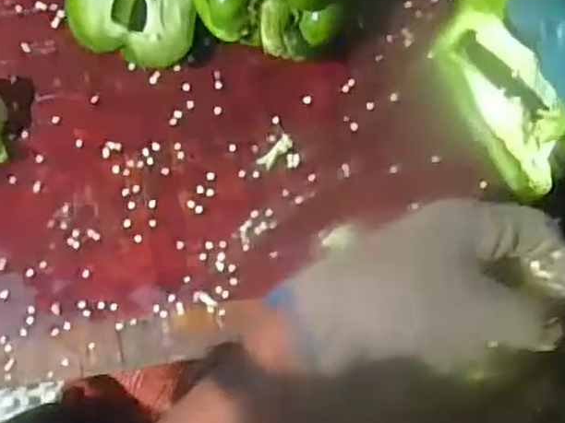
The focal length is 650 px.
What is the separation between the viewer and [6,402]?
630 millimetres

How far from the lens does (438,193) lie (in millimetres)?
396

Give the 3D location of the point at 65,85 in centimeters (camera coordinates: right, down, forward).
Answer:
(-13.8, -7.9, 45.6)

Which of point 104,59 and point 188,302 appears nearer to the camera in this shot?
point 188,302

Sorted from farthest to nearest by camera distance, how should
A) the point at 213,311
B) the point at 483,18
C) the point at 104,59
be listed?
the point at 104,59 → the point at 213,311 → the point at 483,18

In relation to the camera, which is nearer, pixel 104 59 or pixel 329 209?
pixel 329 209

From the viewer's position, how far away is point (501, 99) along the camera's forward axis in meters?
0.366

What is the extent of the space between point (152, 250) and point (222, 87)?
113 mm

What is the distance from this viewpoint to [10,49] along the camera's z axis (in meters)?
0.471

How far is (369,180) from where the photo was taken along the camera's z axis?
0.408m

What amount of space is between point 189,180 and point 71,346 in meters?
0.129

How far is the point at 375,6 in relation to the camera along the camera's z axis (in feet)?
1.398

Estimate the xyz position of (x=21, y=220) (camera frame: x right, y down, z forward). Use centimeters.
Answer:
(-16.5, 0.8, 44.2)

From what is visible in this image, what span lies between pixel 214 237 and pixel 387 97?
0.139 metres

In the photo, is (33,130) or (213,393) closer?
(213,393)

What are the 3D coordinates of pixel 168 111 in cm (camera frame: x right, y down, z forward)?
(-7.1, -6.2, 44.1)

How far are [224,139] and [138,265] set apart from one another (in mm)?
97

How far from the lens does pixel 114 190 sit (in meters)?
0.436

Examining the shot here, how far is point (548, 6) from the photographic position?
12.41 inches

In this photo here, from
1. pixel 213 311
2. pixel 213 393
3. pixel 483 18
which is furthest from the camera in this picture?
pixel 213 311

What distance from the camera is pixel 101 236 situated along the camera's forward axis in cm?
43.2

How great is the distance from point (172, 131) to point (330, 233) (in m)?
0.124

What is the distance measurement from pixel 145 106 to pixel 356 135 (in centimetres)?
13.9
